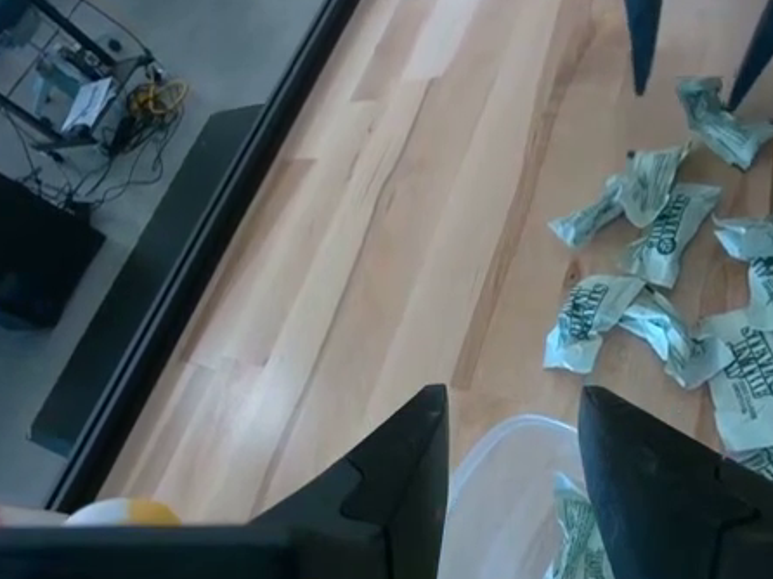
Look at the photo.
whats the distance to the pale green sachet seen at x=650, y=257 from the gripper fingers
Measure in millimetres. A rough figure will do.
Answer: ~166 mm.
